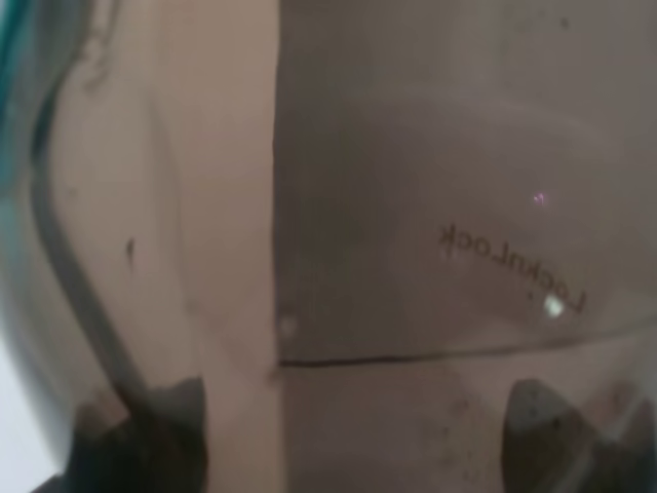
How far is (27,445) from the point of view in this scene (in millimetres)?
239

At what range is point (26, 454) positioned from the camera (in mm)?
238
